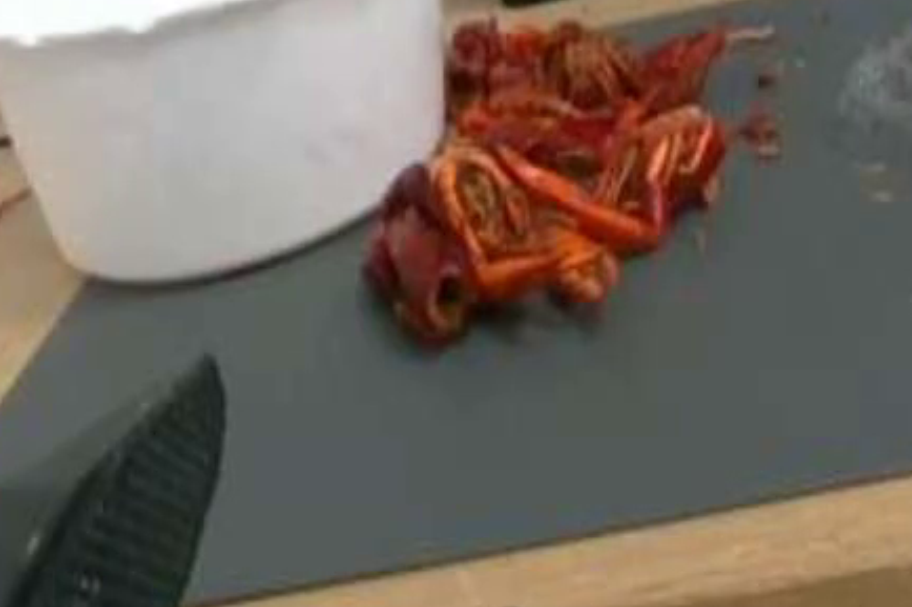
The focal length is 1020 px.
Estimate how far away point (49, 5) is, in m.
0.516
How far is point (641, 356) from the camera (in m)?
0.330
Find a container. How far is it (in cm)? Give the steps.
Position in the image: (217, 80)
Edge pixels: (16, 147), (440, 24)
Size in the image = √((440 − 16)² + (147 − 24)²) = 441 px
Physical size ≈ 18.3 cm
Depth = focal length × physical size / size in the image = 1020 × 18.3 / 441 = 42.3 cm
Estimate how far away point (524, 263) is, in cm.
34.8
